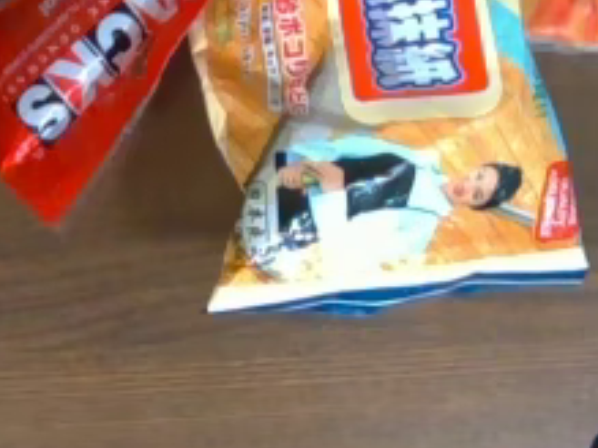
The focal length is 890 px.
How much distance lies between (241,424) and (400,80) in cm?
14.1

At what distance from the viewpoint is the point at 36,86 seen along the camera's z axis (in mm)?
285

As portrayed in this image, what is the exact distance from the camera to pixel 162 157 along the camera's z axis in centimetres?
32.8

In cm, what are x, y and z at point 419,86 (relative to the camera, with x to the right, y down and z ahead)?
(3.7, -4.4, 29.2)

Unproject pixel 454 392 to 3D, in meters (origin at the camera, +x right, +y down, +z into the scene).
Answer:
(0.056, 0.062, 0.350)

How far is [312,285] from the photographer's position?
300mm

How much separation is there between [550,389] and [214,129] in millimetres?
162

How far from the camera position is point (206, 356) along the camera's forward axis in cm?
33.5

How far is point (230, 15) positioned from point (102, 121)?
57mm

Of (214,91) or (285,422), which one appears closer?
(214,91)

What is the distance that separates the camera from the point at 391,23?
0.295 m

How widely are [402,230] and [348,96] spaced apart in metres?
0.047

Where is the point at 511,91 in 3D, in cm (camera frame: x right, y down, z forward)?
(6.6, -4.2, 29.4)

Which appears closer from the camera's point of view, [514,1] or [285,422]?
[514,1]

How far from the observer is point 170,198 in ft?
1.081

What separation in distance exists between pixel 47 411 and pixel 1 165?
100mm

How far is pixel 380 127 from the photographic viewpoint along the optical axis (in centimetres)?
28.9

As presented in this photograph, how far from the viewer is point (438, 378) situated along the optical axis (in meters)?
0.349

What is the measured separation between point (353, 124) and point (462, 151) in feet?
0.119

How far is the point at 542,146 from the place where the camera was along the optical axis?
297mm
